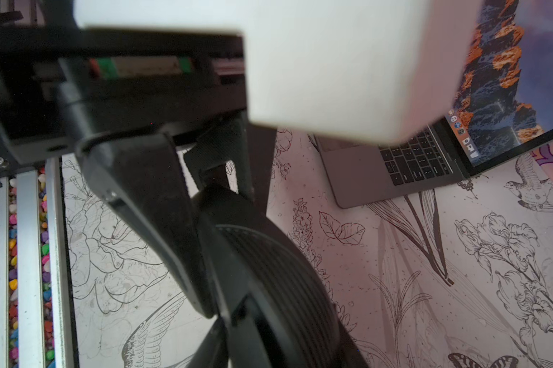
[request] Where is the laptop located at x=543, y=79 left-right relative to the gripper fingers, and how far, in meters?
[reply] Right: 0.329m.
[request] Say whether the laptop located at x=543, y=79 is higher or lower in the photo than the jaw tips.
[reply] Higher.
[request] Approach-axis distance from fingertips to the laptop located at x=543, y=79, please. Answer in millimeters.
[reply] 266mm.
